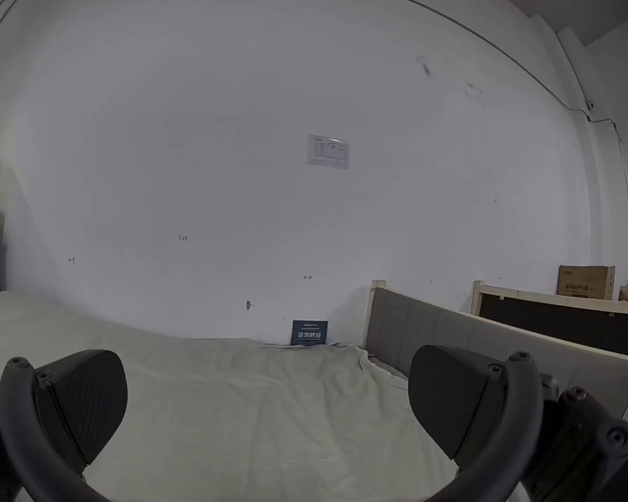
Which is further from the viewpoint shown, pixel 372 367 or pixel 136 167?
pixel 136 167

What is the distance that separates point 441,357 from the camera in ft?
0.261

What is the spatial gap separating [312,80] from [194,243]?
3.576 ft

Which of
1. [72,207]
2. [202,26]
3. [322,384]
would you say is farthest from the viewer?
[202,26]

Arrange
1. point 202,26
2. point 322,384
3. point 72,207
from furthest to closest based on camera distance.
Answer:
point 202,26 → point 72,207 → point 322,384

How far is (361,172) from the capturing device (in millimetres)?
1297

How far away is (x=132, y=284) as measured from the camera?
40.09 inches

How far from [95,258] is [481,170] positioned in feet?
8.028

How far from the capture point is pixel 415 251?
4.566 ft

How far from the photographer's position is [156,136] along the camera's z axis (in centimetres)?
102.0

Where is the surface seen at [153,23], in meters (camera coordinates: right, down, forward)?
(-0.968, -1.456, 0.947)

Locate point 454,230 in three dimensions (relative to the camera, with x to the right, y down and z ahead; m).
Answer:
(0.886, -0.106, 1.469)

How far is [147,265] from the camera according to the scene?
103.8 centimetres

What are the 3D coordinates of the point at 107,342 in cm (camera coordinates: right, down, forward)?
(-78.0, 39.2, 73.6)

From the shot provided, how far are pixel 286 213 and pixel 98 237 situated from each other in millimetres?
976

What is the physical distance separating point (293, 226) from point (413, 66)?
1427mm

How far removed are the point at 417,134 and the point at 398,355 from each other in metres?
1.236

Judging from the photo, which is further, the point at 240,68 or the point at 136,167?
the point at 240,68

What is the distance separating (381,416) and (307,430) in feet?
0.702

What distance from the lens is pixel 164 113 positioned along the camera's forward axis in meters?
1.023

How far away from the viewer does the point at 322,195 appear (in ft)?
4.088

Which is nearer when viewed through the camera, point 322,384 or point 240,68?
point 322,384

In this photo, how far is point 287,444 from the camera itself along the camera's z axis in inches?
19.39
